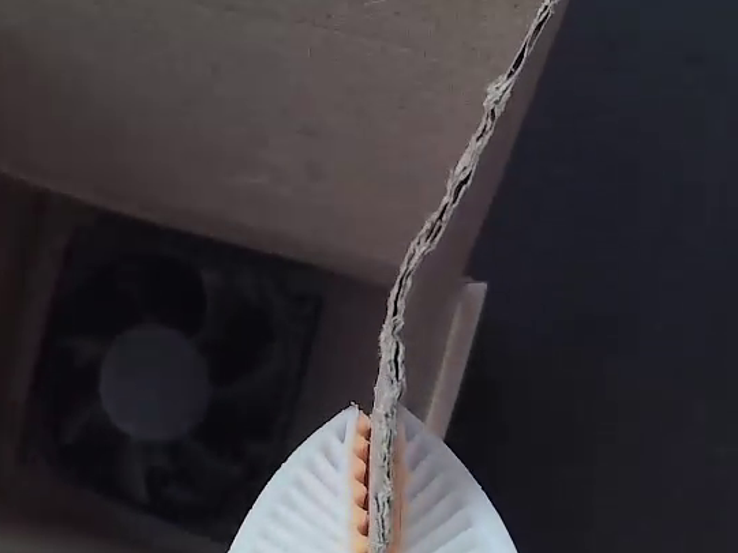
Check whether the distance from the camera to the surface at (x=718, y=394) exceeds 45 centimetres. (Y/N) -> N.
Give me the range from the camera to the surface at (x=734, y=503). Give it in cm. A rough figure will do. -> About 26 centimetres.
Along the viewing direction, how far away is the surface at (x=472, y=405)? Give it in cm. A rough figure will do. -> The depth is 27 centimetres.
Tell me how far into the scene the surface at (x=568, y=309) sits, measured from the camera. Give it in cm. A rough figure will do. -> 28 centimetres or so.
